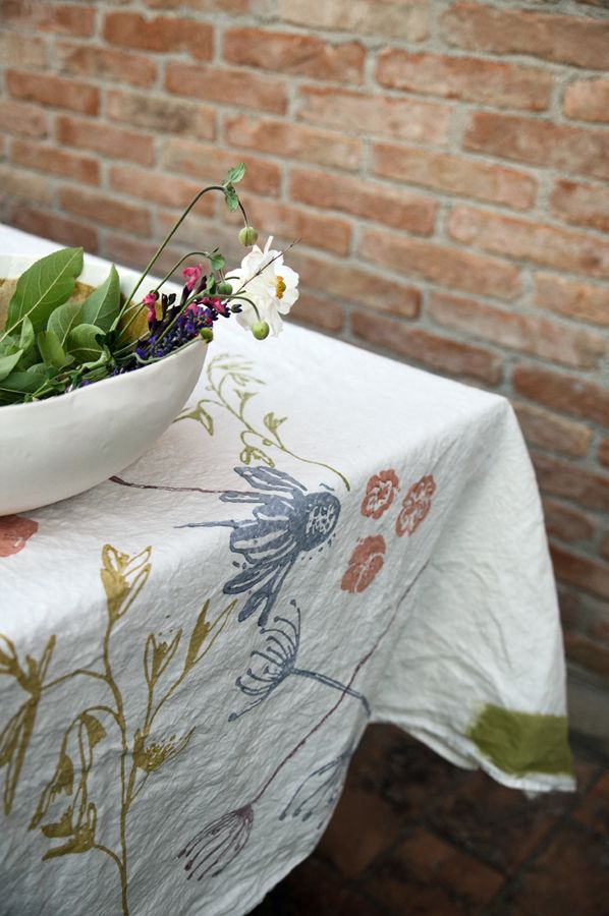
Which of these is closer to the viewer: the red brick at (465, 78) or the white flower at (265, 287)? The white flower
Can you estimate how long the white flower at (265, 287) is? 0.08 m
